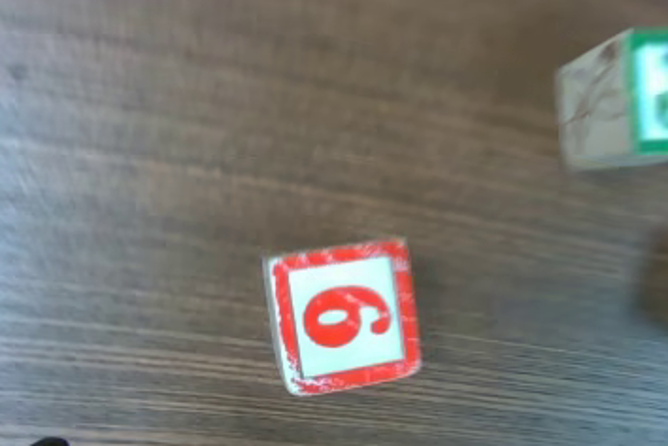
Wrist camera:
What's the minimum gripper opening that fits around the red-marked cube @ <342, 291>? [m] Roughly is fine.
Approximately 0.03 metres
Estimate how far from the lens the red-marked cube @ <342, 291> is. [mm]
Approximately 134 millimetres
